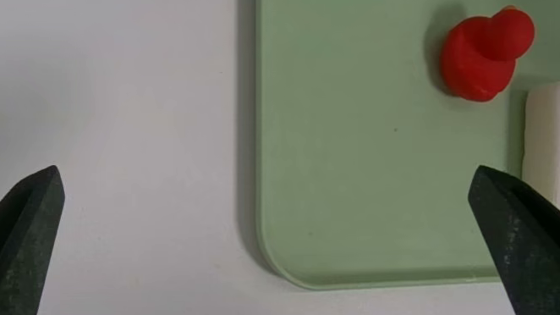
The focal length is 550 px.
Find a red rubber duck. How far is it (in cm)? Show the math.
Position in the image: (491, 41)
Opposite edges: (451, 30), (514, 68)
Apparent size = √((514 − 451)² + (68 − 30)²) = 74 px
True size ≈ 4.2 cm
Depth = focal length × true size / apparent size = 550 × 4.2 / 74 = 31.2 cm
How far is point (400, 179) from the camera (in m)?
0.310
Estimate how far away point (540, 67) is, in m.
0.344
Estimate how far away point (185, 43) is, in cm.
27.6
